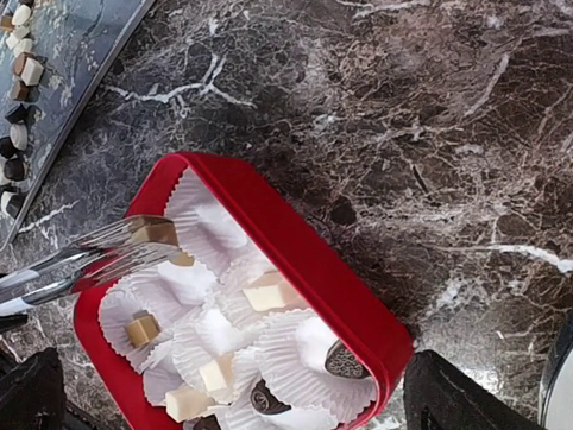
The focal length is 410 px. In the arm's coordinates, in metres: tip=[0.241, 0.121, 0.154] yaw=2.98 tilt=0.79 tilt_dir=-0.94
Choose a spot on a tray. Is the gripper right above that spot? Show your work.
Tray: pixel (81, 27)
Going straight down, the gripper lands at: (386, 282)
Offset right in the image: about -0.300 m
Offset up in the image: about 0.231 m
Image right, in the arm's axes = (cos(yaw), sin(yaw)) = (cos(2.98), sin(2.98)) = (-0.987, 0.161)
Image up, in the arm's axes = (-sin(yaw), cos(yaw)) = (-0.161, -0.987)
Move = offset right * image right + offset up * image up = -0.300 * (-0.987, 0.161) + 0.231 * (-0.161, -0.987) = (0.259, -0.276) m
New position = tip + move = (0.241, 0.121) + (0.259, -0.276) = (0.500, -0.155) m
Distance to move = sqrt(0.259^2 + (-0.276)^2) = 0.378 m
Lined up (within 0.02 m)? 0.378 >= 0.02, so no
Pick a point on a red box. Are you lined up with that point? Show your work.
Red box: pixel (345, 303)
Going straight down, the gripper lands at: (386, 282)
Offset right in the image: about -0.012 m
Offset up in the image: about -0.005 m
Image right, in the arm's axes = (cos(yaw), sin(yaw)) = (cos(2.98), sin(2.98)) = (-0.987, 0.161)
Image up, in the arm's axes = (-sin(yaw), cos(yaw)) = (-0.161, -0.987)
Move = offset right * image right + offset up * image up = -0.012 * (-0.987, 0.161) + (-0.005) * (-0.161, -0.987) = (0.013, 0.003) m
New position = tip + move = (0.241, 0.121) + (0.013, 0.003) = (0.254, 0.124) m
Distance to move = sqrt(0.013^2 + 0.003^2) = 0.013 m
Lined up (within 0.02 m)? 0.013 < 0.02, so yes
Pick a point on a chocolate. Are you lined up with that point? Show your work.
Chocolate: pixel (263, 399)
Going straight down, the gripper lands at: (386, 282)
Offset right in the image: about -0.071 m
Offset up in the image: about -0.084 m
Image right, in the arm's axes = (cos(yaw), sin(yaw)) = (cos(2.98), sin(2.98)) = (-0.987, 0.161)
Image up, in the arm's axes = (-sin(yaw), cos(yaw)) = (-0.161, -0.987)
Move = offset right * image right + offset up * image up = -0.071 * (-0.987, 0.161) + (-0.084) * (-0.161, -0.987) = (0.084, 0.071) m
New position = tip + move = (0.241, 0.121) + (0.084, 0.071) = (0.325, 0.192) m
Distance to move = sqrt(0.084^2 + 0.071^2) = 0.110 m
Lined up (within 0.02 m)? 0.110 >= 0.02, so no
